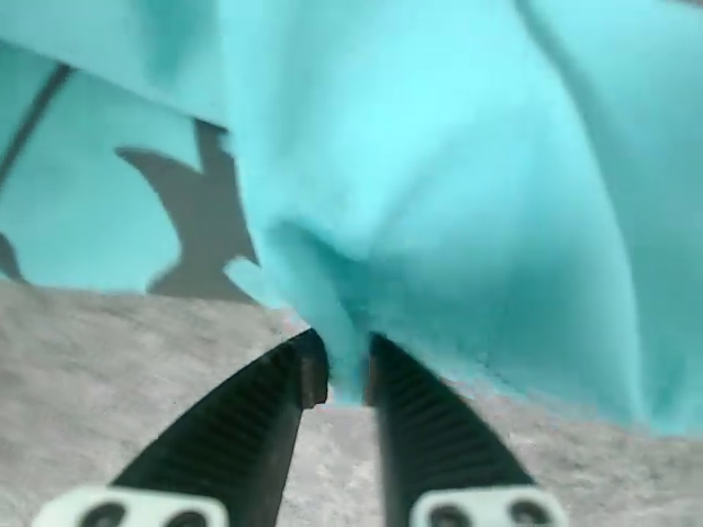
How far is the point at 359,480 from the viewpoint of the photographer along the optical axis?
17.5cm

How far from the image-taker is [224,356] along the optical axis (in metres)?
0.143

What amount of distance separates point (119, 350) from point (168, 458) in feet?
0.242

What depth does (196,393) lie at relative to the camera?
6.06 inches

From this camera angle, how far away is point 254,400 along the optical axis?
0.334 ft

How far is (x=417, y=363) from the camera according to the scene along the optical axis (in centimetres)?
11.7

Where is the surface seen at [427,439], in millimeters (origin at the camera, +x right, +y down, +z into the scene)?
(12, 33, 92)

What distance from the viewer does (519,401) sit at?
14.6 centimetres

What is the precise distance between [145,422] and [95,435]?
2.2 cm

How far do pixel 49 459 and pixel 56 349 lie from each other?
0.063m

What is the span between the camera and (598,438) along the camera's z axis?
0.153 m

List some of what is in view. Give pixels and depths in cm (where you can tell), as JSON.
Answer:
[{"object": "teal shirt", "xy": [439, 165]}, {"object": "grey table", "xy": [100, 351], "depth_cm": 14.7}]

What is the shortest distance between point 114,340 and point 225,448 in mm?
73

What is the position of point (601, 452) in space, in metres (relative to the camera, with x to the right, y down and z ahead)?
(0.075, 0.060, 0.157)

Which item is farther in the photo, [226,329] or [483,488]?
[226,329]

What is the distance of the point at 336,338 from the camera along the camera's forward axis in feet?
0.407

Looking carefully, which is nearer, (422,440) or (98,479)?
(422,440)

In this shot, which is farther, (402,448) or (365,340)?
(365,340)
